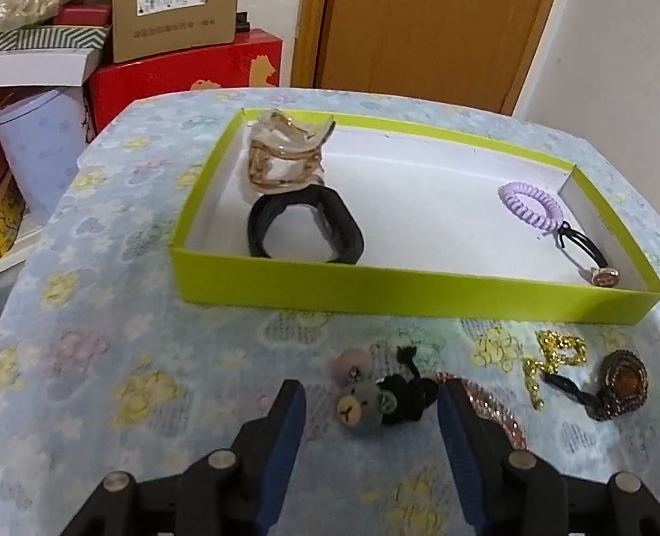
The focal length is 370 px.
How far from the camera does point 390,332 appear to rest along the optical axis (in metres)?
0.163

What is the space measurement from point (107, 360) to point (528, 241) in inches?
9.91

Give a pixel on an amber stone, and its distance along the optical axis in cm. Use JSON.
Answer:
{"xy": [619, 383], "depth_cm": 14.3}

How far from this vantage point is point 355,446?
0.125 meters

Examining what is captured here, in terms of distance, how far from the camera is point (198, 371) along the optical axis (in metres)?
0.140

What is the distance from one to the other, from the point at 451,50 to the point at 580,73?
1.745 ft

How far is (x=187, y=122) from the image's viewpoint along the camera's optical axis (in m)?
0.294

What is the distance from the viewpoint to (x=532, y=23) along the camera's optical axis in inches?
38.04

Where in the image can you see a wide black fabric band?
[306,229]

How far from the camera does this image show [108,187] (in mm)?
223

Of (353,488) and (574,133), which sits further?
(574,133)

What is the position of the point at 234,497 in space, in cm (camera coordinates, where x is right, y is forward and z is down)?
(-2.2, 6.5, 4.7)

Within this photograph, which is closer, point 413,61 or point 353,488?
point 353,488

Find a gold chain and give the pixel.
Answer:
[553,362]

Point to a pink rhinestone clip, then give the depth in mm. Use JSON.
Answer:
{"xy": [490, 407], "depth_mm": 138}

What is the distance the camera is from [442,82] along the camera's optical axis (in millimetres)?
1047

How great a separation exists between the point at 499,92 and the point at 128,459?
4.820 ft

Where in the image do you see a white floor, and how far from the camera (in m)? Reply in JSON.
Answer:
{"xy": [430, 216], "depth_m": 0.226}

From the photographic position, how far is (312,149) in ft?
0.610

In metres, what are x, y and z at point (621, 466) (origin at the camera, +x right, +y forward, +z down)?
(0.137, 0.115, 0.094)

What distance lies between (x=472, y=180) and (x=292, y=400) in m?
0.229

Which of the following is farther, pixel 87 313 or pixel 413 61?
pixel 413 61

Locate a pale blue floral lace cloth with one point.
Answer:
[147,338]
